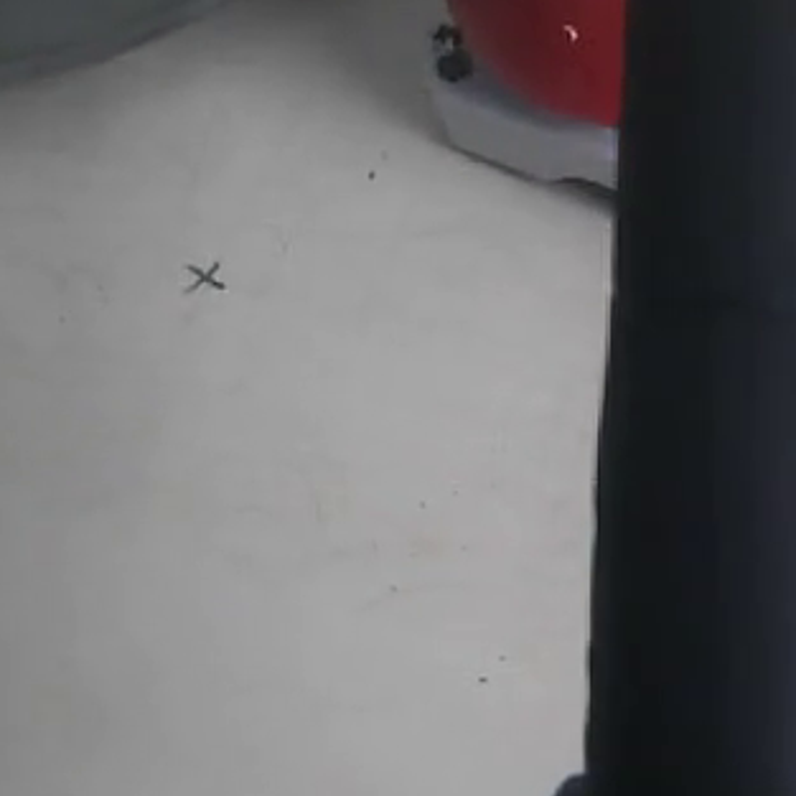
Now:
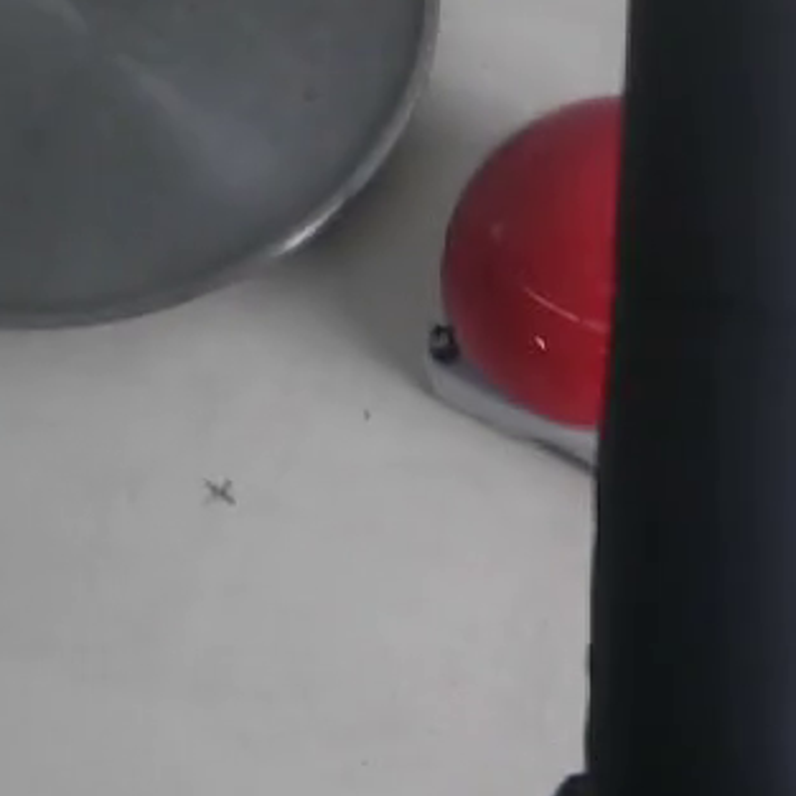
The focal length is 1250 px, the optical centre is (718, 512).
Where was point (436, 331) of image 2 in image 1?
[439, 36]
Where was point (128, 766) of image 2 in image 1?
[106, 600]
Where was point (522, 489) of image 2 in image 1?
[564, 250]
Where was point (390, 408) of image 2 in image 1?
[399, 164]
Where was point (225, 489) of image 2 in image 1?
[210, 273]
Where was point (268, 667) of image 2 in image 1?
[267, 477]
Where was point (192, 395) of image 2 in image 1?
[163, 163]
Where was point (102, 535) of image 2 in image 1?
[66, 332]
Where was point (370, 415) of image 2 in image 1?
[375, 174]
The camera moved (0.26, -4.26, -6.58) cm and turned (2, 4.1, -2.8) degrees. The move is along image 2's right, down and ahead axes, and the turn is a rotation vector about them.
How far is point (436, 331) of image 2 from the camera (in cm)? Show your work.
Match in image 1: (439, 36)
Lens distortion: small
With the camera's turn undone = (439, 36) rotated by (-2, -4.1, 2.8) degrees = (371, 62)
Disparity in y = 62 − 331 = -269 px
Pixels from centre = 62 − 512 = -450 px
Depth = (focal length × move down − pixels from centre × move ahead) ÷ disparity = (1250 × (-4.26) − (-450) × (-6.58)) ÷ (-269) = (-5325 − 2961) ÷ (-269) = -8286 ÷ (-269) = 30.8 cm
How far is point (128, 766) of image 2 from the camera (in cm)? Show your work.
Match in image 1: (106, 600)
Lens distortion: small
With the camera's turn undone = (106, 600) rotated by (-2, -4.1, 2.8) degrees = (-16, 615)
Disparity in y = 615 − 766 = -151 px
Pixels from centre = 615 − 512 = 103 px
Depth = (focal length × move down − pixels from centre × move ahead) ÷ disparity = (1250 × (-4.26) − 103 × (-6.58)) ÷ (-151) = (-5325 − (-677.74)) ÷ (-151) = -4647.26 ÷ (-151) = 30.8 cm
